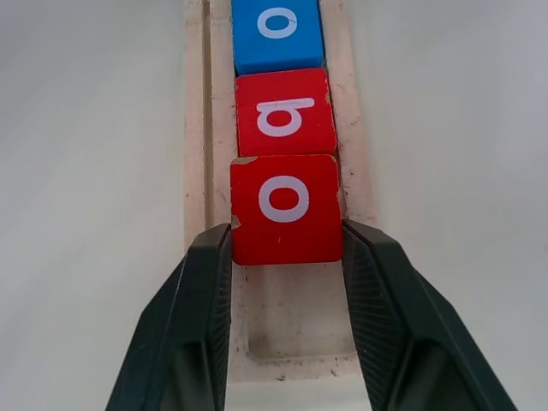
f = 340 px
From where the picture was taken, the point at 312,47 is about 11.1cm away.
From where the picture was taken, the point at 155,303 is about 6.6cm away.
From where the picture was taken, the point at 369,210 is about 10.6cm away.
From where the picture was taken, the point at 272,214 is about 9.4cm away.
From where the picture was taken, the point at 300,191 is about 9.5cm away.
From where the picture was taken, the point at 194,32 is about 12.7cm away.
